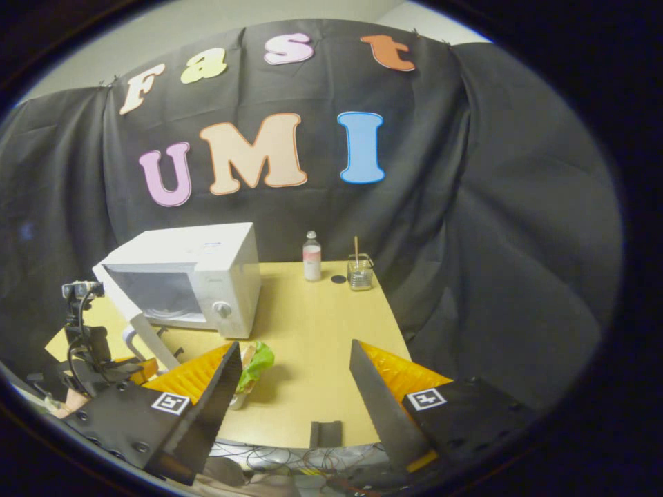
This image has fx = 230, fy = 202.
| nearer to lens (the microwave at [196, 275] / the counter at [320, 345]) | microwave |
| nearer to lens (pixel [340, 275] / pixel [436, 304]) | pixel [340, 275] |
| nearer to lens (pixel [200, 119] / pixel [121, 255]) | pixel [121, 255] |
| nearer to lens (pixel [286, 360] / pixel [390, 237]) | pixel [286, 360] |
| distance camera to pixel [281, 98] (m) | 0.575 |
